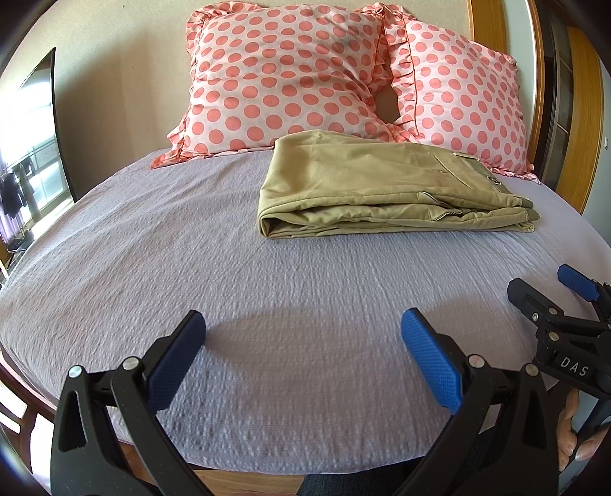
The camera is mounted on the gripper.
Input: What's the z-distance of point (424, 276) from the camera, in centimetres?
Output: Somewhere near 14.4 cm.
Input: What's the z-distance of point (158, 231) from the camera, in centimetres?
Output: Somewhere near 18.6 cm.
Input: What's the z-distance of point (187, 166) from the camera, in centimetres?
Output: Somewhere near 34.2 cm.
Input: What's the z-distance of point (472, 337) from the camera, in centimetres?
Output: Somewhere near 10.3 cm.
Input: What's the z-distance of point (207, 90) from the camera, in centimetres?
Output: Somewhere near 35.0 cm.
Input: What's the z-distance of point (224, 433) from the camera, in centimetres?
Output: Somewhere near 7.1 cm.
